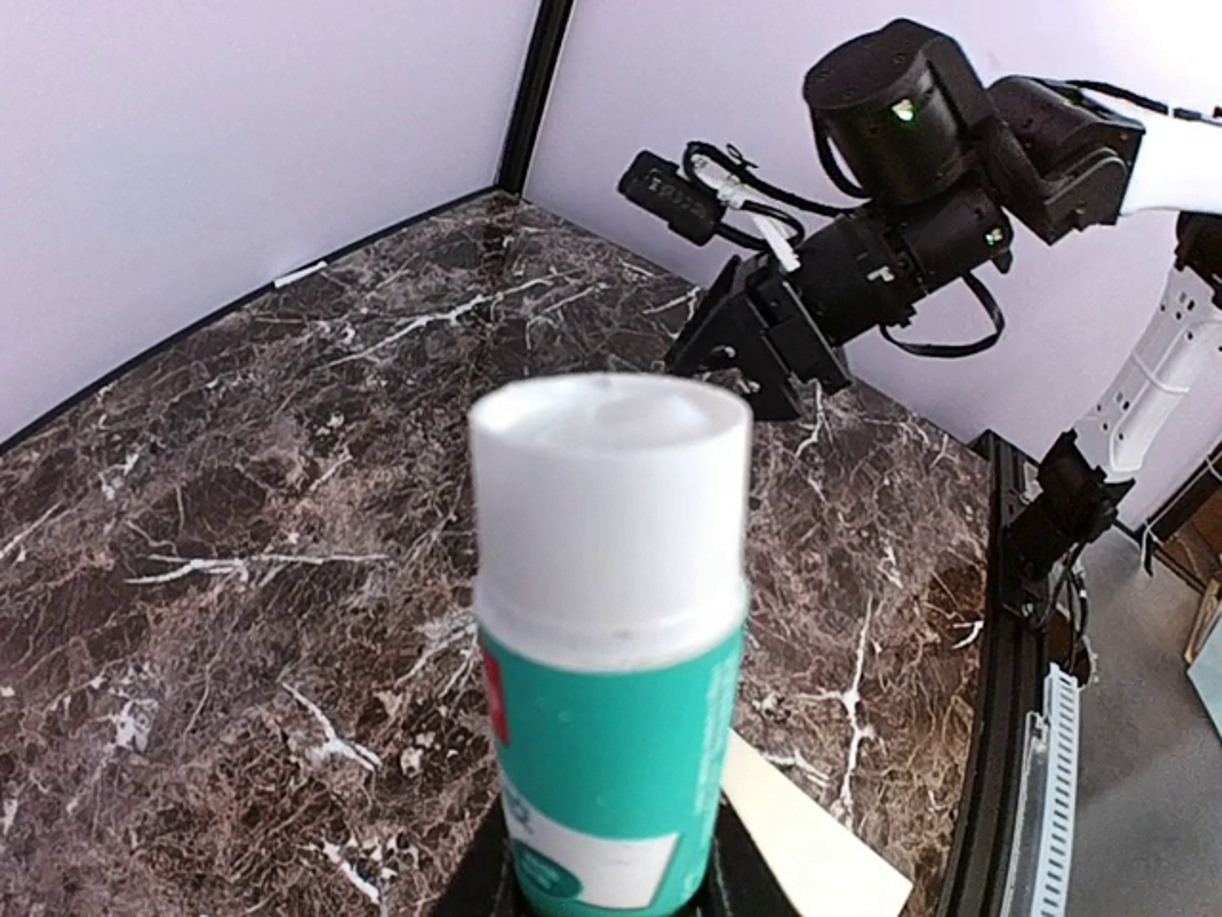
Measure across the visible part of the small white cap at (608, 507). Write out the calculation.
Physical size ≈ 1.9 cm
Edges: (476, 507), (745, 507)
Size in the image = 745 - 476 = 269 px
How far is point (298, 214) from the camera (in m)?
0.561
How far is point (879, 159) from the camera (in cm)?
23.1
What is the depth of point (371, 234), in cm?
68.5
